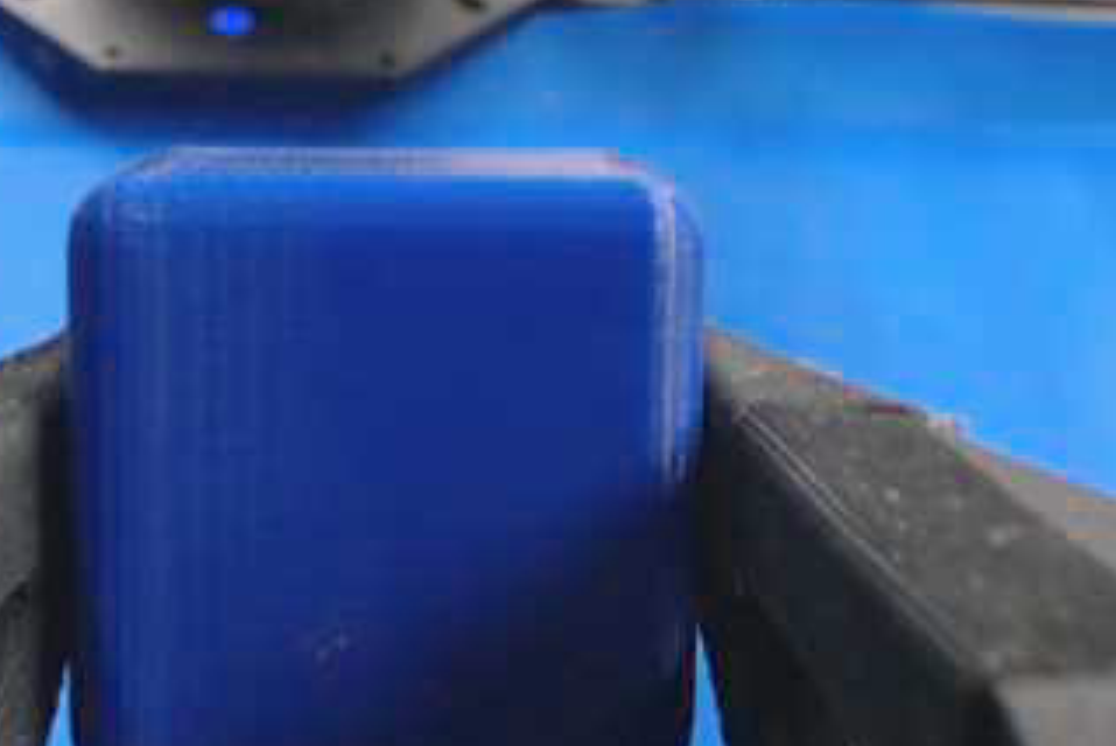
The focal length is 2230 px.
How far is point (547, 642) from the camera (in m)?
0.142
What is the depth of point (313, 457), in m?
0.137
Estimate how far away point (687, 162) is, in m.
0.642
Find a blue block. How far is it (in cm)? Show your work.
Location: (386, 474)
Edges: (64, 479), (690, 479)
Size in pixels = 690 − 64 = 626 px
Physical size ≈ 4.0 cm
Distance from the camera = focal length × physical size ÷ size in pixels = 2230 × 4.0 ÷ 626 = 14.2 cm
